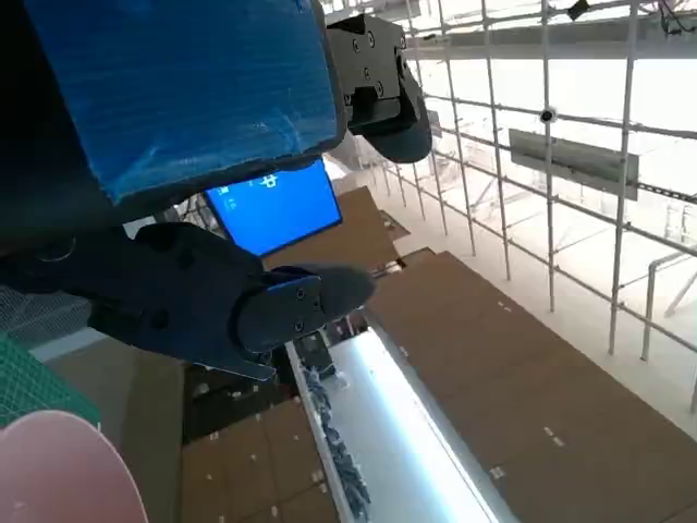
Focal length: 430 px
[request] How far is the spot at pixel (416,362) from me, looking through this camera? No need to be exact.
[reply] Roughly 294 centimetres from the viewpoint.
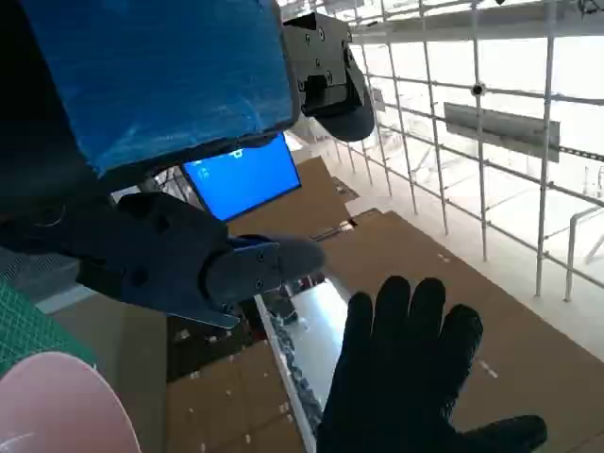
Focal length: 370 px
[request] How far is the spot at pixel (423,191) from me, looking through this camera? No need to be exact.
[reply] Roughly 421 centimetres from the viewpoint.
